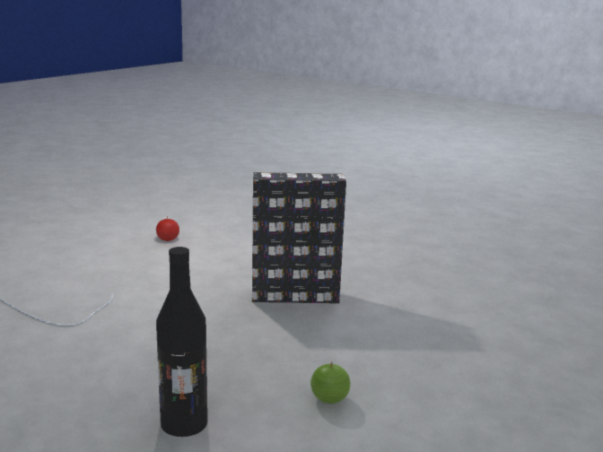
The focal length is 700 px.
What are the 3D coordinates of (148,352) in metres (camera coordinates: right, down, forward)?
(-0.292, 0.242, 1.327)

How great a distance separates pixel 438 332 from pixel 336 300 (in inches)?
9.20

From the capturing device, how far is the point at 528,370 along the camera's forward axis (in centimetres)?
131.9

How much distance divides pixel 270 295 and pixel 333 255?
0.166m

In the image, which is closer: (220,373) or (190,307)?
(190,307)

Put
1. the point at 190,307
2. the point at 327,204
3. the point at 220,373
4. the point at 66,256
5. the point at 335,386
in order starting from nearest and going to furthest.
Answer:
1. the point at 190,307
2. the point at 335,386
3. the point at 220,373
4. the point at 327,204
5. the point at 66,256

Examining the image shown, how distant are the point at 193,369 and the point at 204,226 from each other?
0.958 m

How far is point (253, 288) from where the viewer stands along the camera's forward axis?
1.533 metres

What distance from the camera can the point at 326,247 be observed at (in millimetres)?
1507

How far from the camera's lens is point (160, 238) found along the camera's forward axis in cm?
185.4

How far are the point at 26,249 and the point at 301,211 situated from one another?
77.6cm

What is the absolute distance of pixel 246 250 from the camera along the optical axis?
1.826 m

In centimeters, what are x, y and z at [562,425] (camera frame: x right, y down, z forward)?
(42.7, 32.8, 116.3)

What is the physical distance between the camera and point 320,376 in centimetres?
117.3

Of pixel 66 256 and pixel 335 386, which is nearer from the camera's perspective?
pixel 335 386

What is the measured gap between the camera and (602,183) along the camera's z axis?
2.531 meters

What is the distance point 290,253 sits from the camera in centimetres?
150.8
